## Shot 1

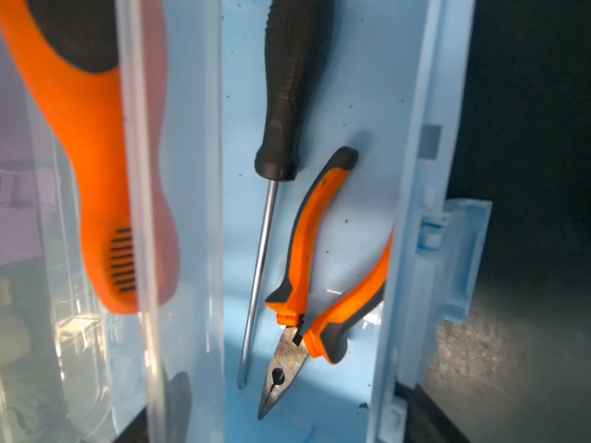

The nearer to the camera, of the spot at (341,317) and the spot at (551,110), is the spot at (551,110).
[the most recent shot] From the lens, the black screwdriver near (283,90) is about 5.5 inches away.
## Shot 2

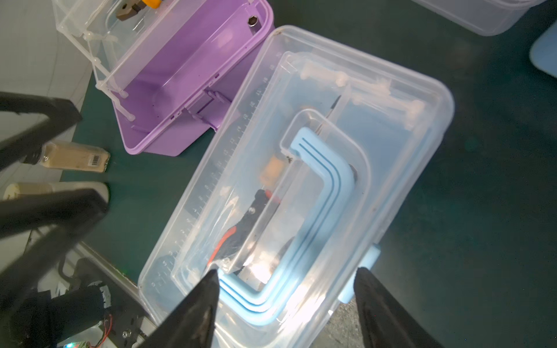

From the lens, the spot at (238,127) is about 6.7 inches away.
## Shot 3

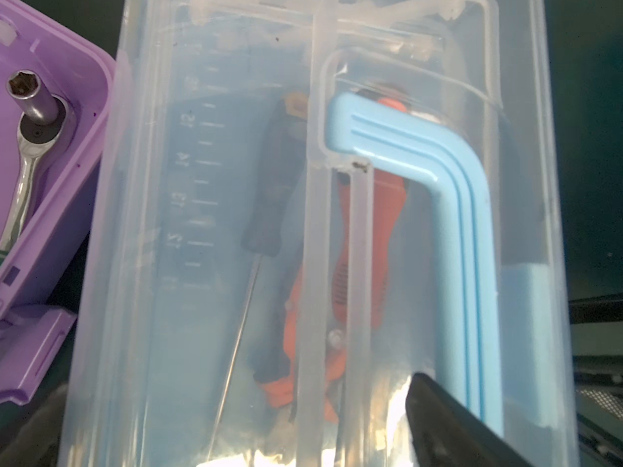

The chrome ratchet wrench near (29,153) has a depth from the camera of 6.3 inches.
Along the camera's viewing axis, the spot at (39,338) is 6.1 inches out.
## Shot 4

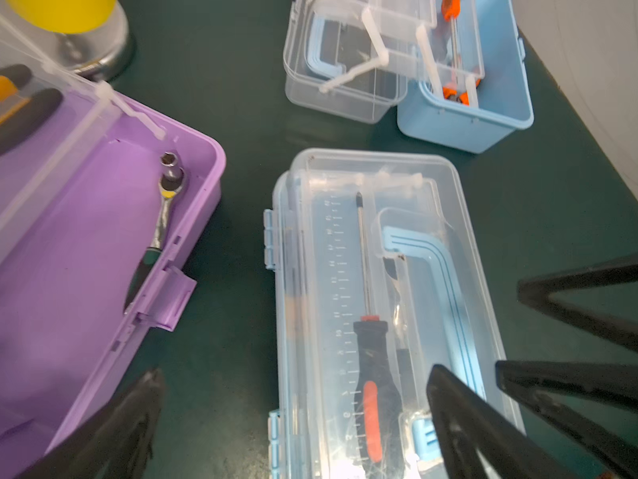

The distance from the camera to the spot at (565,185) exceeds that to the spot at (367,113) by 3.1 inches.
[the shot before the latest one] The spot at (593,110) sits 12.0 inches from the camera.
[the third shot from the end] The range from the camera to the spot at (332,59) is 5.7 inches.
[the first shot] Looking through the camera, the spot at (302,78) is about 5.4 inches away.
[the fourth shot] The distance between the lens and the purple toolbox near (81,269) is 9.5 inches.
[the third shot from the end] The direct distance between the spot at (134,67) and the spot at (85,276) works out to 15.1 inches.
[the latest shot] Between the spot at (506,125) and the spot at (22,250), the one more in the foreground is the spot at (22,250).
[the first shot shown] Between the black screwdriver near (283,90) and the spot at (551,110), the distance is 4.2 inches.
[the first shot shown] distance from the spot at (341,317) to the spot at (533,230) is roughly 3.5 inches
